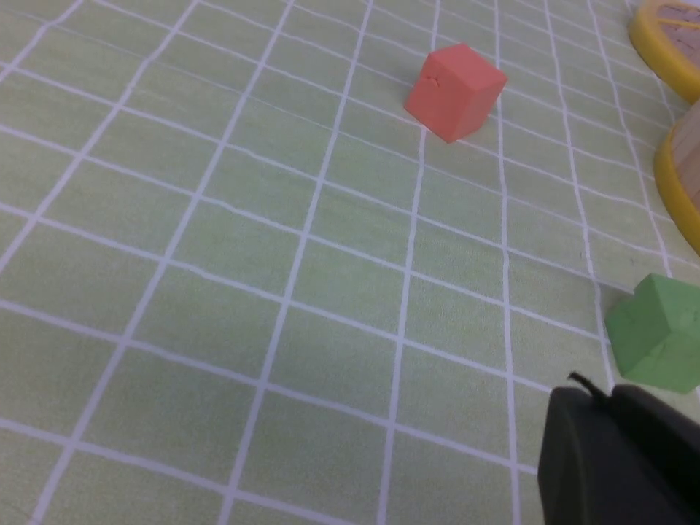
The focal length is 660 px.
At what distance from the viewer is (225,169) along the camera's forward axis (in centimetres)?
29.1

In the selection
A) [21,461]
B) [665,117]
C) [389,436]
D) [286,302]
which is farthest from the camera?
[665,117]

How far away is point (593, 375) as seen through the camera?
0.29 m

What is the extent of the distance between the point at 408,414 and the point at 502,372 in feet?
0.17

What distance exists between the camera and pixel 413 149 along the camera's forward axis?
35.1cm

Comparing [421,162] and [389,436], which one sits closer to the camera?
[389,436]

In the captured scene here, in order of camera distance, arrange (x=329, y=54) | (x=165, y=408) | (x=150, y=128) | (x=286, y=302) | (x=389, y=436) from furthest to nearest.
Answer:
(x=329, y=54)
(x=150, y=128)
(x=286, y=302)
(x=389, y=436)
(x=165, y=408)

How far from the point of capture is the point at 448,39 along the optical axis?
45.0cm

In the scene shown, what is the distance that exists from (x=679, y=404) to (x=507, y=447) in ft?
0.33

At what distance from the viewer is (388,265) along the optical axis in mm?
288

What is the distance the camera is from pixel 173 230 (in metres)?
0.26

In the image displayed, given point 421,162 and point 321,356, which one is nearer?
point 321,356

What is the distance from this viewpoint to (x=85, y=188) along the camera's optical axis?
257mm

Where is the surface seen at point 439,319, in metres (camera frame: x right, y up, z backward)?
(0.038, -0.024, -0.278)

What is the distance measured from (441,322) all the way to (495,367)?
2.8cm

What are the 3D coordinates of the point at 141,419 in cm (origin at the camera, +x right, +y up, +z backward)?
(-6.5, -4.9, -20.5)

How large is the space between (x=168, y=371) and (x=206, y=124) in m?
0.13

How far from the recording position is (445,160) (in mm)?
356

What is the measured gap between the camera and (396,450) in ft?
0.76

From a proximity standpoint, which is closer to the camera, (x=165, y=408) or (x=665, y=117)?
(x=165, y=408)

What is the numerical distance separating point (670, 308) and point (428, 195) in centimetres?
12.1

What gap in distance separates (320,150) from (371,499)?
0.568ft

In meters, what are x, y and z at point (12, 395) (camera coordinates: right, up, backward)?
(-0.101, -0.040, -0.196)
